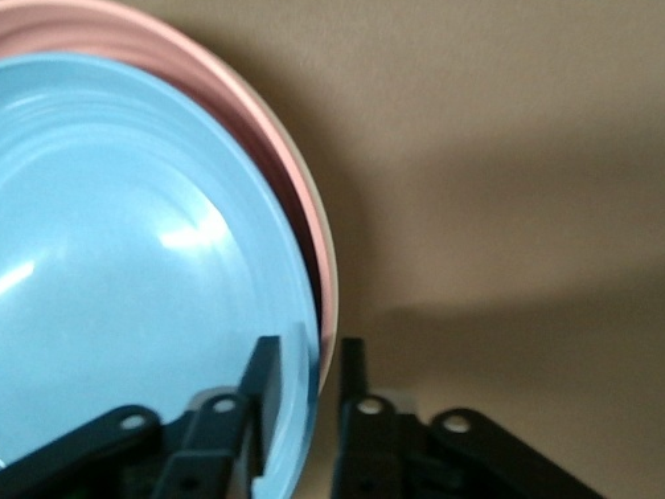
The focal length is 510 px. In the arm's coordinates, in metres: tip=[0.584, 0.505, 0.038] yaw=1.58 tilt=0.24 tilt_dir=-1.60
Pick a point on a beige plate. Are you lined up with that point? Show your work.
Beige plate: at (329, 274)
Where the gripper would land: (314, 366)
Gap right in the image ≈ 0.003 m
Gap up in the image ≈ 0.029 m
Image right, in the arm's axes = (cos(yaw), sin(yaw)) = (cos(1.58), sin(1.58)) = (-0.009, 1.000)
Image up, in the arm's axes = (-sin(yaw), cos(yaw)) = (-1.000, -0.009)
Move = gap right · image right + gap up · image up = 0.003 · (-0.009, 1.000) + 0.029 · (-1.000, -0.009) = (-0.029, 0.003) m
Target = tip + move = (0.584, 0.505) + (-0.029, 0.003) = (0.555, 0.508) m
Distance to move = √((-0.029)² + 0.003²) = 0.029 m
Lined up (within 0.02 m)? 0.029 ≥ 0.02, so no
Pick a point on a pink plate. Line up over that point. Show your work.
Pink plate: at (118, 23)
Where the gripper would land: (314, 366)
Gap right in the image ≈ -0.071 m
Gap up in the image ≈ 0.114 m
Image right, in the arm's axes = (cos(yaw), sin(yaw)) = (cos(1.58), sin(1.58)) = (-0.009, 1.000)
Image up, in the arm's axes = (-sin(yaw), cos(yaw)) = (-1.000, -0.009)
Move = gap right · image right + gap up · image up = -0.071 · (-0.009, 1.000) + 0.114 · (-1.000, -0.009) = (-0.113, -0.072) m
Target = tip + move = (0.584, 0.505) + (-0.113, -0.072) = (0.471, 0.433) m
Distance to move = √((-0.113)² + (-0.072)²) = 0.134 m
Already lined up (within 0.02 m)? 0.134 ≥ 0.02, so no
